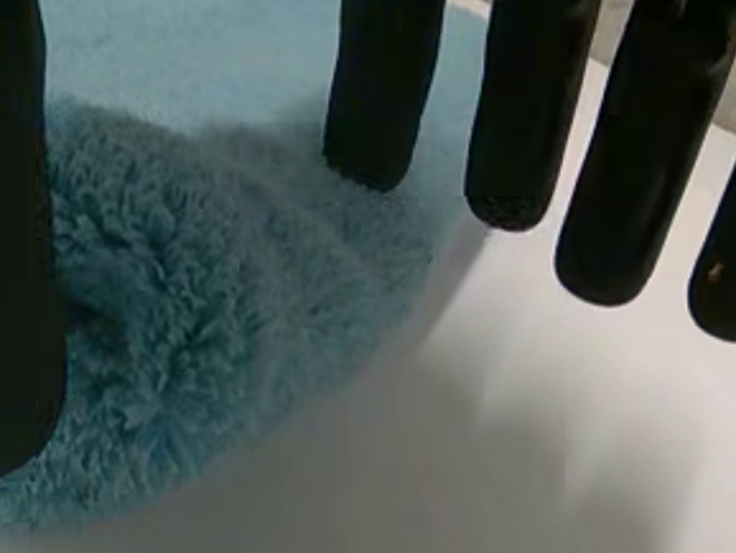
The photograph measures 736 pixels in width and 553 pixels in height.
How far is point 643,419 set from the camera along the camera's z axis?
0.216 meters

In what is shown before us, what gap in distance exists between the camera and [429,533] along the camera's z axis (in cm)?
15.9

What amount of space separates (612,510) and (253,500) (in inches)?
2.85

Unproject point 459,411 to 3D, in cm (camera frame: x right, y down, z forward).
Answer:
(1.8, 2.6, 19.3)

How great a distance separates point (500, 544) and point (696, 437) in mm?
77

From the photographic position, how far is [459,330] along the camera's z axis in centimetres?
22.2

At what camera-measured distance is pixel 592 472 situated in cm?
19.1

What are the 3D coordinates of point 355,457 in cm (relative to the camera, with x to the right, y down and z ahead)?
(-0.2, 3.1, 16.8)

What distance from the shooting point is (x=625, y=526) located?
0.594 feet

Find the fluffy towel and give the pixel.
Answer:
(199, 299)

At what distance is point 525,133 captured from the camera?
15.1cm

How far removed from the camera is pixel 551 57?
14.7 cm

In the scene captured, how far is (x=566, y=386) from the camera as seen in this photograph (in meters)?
0.216

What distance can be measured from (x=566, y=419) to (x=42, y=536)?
11.3 cm
